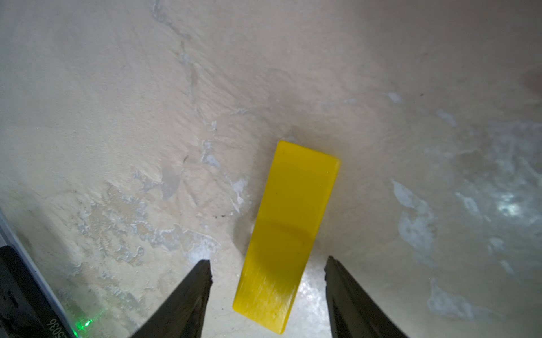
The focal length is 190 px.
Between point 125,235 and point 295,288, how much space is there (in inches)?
4.92

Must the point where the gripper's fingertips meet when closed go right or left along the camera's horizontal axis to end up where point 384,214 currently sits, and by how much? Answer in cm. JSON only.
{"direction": "right", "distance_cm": 5.8}

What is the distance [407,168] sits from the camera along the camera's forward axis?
3.61 inches

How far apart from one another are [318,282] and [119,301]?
152 mm

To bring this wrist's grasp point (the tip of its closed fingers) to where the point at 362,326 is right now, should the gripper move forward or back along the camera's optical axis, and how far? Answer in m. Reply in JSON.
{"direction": "back", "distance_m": 0.032}

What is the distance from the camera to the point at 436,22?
84 millimetres

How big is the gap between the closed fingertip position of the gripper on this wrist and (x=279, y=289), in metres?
0.009

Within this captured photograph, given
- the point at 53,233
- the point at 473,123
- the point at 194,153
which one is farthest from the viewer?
the point at 53,233

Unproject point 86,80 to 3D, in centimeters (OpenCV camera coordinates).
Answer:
(-12.7, -5.7, 13.2)

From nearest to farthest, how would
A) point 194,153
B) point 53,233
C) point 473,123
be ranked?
point 473,123 → point 194,153 → point 53,233

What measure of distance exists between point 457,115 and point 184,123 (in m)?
0.140

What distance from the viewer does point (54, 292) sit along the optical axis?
164 mm

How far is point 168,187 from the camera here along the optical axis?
0.408 feet

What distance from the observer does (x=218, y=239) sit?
119mm

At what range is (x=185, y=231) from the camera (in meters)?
0.125

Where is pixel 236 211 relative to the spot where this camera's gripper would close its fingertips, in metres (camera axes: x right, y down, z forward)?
(-0.020, -0.026, 0.020)

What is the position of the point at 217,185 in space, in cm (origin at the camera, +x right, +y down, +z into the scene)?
(-3.1, 1.0, 11.6)

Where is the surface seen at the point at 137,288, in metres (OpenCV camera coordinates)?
(-0.096, 0.083, 0.140)

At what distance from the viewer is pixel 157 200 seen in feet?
0.418

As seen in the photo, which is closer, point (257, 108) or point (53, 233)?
point (257, 108)

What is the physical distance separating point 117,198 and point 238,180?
94mm

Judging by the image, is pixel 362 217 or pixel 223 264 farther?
pixel 223 264

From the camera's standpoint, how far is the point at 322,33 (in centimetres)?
9.5

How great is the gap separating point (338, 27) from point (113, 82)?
14.2 centimetres

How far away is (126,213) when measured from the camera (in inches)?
5.32
